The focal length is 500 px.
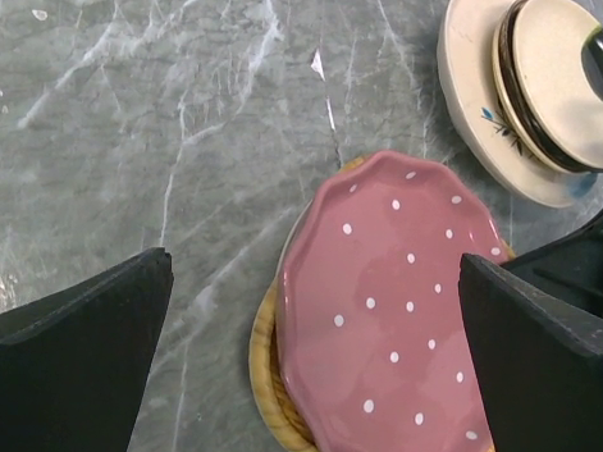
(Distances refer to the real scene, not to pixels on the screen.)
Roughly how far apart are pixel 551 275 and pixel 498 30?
19.0cm

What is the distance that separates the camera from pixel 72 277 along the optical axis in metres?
0.26

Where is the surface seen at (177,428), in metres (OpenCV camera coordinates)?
(-0.063, 0.103, 0.265)

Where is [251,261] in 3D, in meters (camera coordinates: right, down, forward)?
(-0.029, 0.021, 0.304)

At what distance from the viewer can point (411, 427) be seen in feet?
0.95

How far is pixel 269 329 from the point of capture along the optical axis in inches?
10.52

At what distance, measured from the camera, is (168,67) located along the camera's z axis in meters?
0.30

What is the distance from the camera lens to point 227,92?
320 millimetres

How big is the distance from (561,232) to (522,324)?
0.42 meters

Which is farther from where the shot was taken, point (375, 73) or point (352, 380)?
point (375, 73)

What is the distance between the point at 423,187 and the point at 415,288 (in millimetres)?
67

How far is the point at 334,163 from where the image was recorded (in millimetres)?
350

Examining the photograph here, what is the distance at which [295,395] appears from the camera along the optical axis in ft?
0.81

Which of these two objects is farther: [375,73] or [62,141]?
[375,73]

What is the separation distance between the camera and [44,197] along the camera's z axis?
0.26 m

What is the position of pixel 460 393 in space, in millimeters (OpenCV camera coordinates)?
(101, 106, 315)

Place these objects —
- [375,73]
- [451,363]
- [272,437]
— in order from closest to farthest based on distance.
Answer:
1. [272,437]
2. [451,363]
3. [375,73]

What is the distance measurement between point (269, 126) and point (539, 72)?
0.22 m

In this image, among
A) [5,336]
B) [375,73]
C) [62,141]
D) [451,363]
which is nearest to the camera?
[5,336]

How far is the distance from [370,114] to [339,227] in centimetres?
12.5

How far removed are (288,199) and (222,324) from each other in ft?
0.29

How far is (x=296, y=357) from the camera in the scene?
0.847ft

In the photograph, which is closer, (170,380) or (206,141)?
(170,380)
